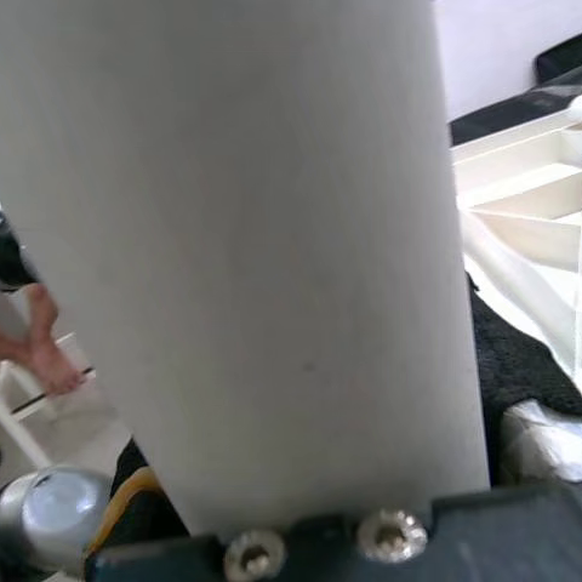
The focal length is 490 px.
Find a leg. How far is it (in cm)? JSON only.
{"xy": [279, 243], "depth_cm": 4.8}
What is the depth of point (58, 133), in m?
0.044
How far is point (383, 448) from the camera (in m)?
0.062
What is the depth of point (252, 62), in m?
0.041
